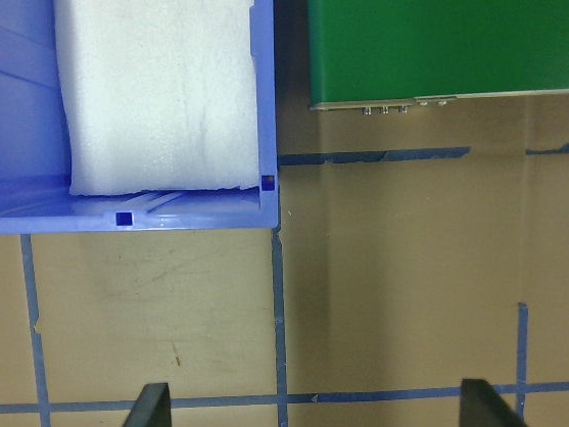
Operator: Say the depth of the spot at pixel (190, 395). Round it. Answer in a sentence.
Robot: The spot at pixel (190, 395) has a depth from the camera of 47 cm.
Operator: Say whether the spot at pixel (375, 254) is located less than 30 cm from the camera that shot this.
Robot: Nope
Operator: The spot at pixel (56, 397) is how far from the camera? Round it. Answer in a sentence.
Robot: The spot at pixel (56, 397) appears at a camera distance of 47 cm.
Operator: From where this photo was taken, how far away is the spot at pixel (271, 289)? Round it. Answer in a sentence.
Robot: Measured from the camera, the spot at pixel (271, 289) is 46 cm away.
Operator: What is the distance between the spot at pixel (56, 397) and the spot at pixel (375, 254), measured point to point? Round it. Answer in a sentence.
Robot: The segment joining the spot at pixel (56, 397) and the spot at pixel (375, 254) has a length of 35 cm.
Operator: Assess if the spot at pixel (359, 218) is at a larger distance from the camera than the spot at pixel (164, 205).
Robot: Yep
Operator: Calculate the distance from the spot at pixel (271, 289) to the spot at pixel (470, 55). Round it. Answer in a sentence.
Robot: The vector from the spot at pixel (271, 289) to the spot at pixel (470, 55) has a length of 27 cm.
